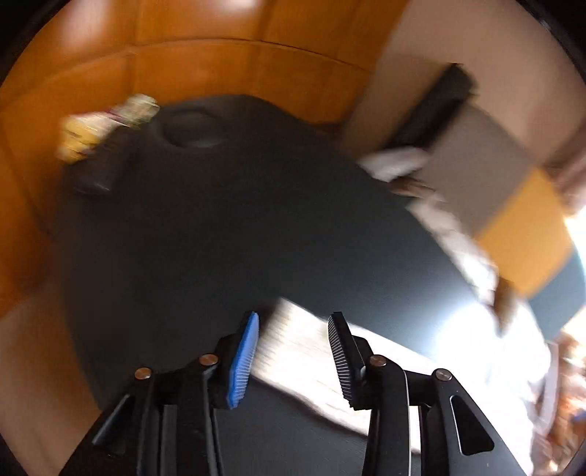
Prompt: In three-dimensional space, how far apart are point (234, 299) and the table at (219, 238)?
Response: 7.3cm

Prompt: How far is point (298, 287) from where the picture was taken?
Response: 23.9cm

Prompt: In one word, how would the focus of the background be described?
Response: Blurry

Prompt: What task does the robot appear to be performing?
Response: Handling a white, cloth-like item

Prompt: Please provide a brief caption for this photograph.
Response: Gripper above a dark tabletop

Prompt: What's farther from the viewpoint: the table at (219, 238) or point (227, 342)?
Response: the table at (219, 238)

